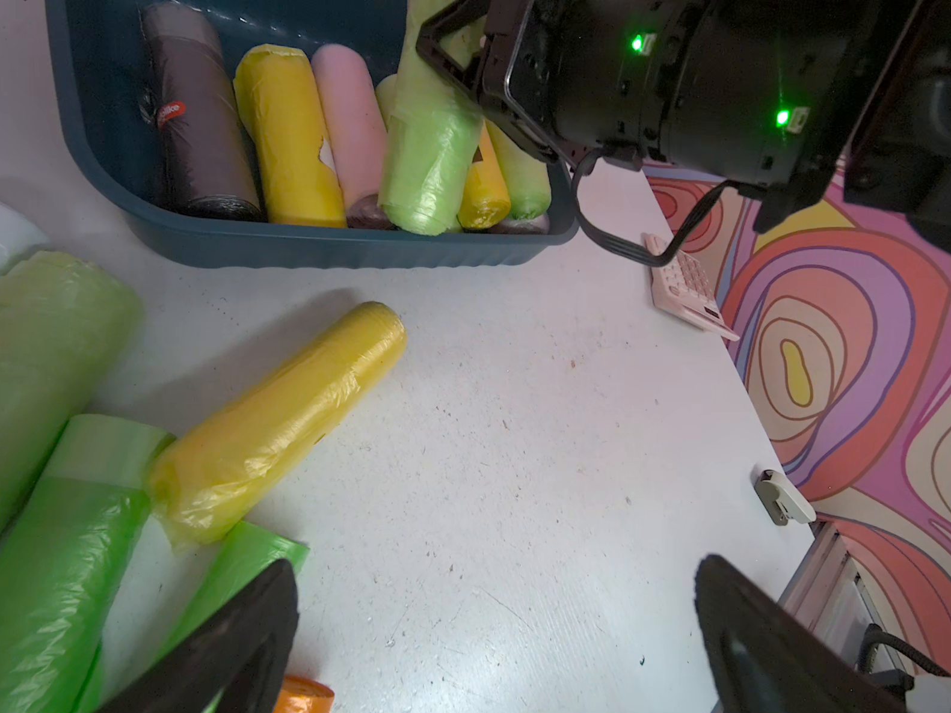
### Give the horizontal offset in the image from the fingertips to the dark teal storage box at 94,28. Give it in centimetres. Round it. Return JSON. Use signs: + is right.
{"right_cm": -24}

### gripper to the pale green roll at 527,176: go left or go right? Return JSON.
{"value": "right"}

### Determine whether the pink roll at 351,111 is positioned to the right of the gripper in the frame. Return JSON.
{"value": false}

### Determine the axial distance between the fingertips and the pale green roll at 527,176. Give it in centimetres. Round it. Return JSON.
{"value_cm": 30}

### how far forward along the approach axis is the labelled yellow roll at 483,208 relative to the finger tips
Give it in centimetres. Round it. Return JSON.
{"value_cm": 27}

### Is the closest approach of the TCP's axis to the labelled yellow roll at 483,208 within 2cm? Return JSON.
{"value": false}

